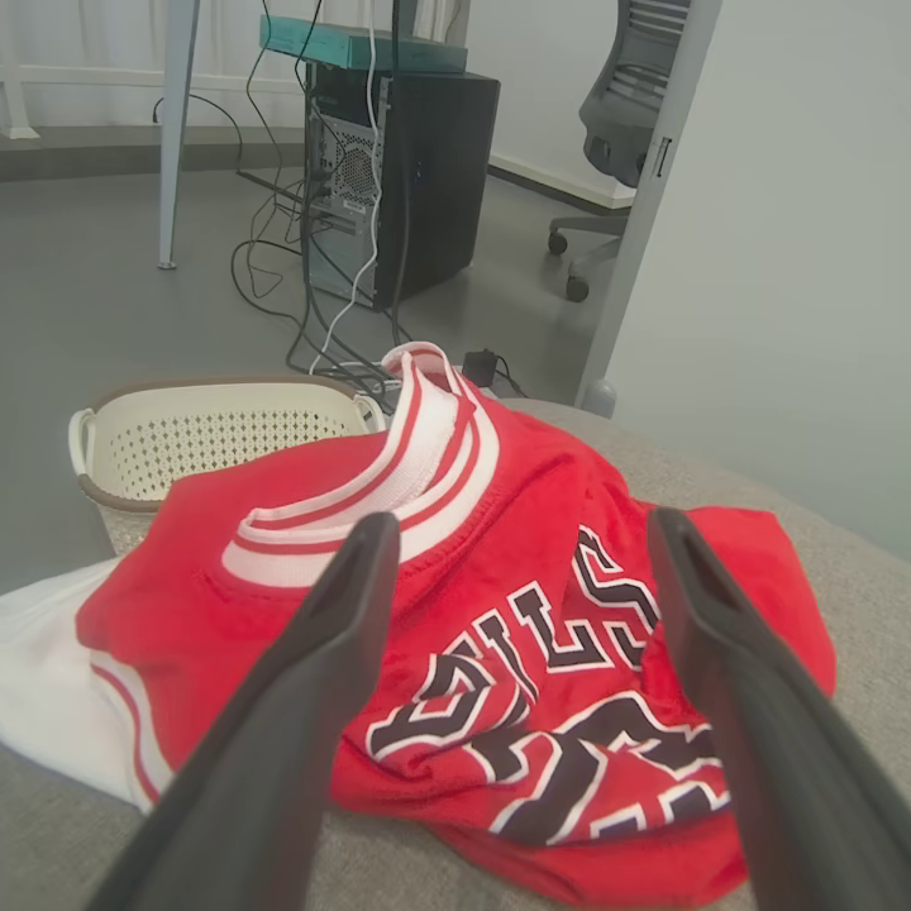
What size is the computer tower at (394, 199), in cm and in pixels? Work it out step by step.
Physical size ≈ 45.6 cm
Opposite edges: (387, 305), (403, 72)
Size in the image = sqrt((403 - 387)^2 + (305 - 72)^2) = 234 px
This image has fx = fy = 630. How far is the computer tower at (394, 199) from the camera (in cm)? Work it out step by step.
Depth = focal length * physical size / size in the image = 630 * 45.6 / 234 = 122.8 cm
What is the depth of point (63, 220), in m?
1.548
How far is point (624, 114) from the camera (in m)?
1.540
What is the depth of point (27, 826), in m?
0.160
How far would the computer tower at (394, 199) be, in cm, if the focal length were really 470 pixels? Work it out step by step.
Depth = focal length * physical size / size in the image = 470 * 45.6 / 234 = 91.6 cm
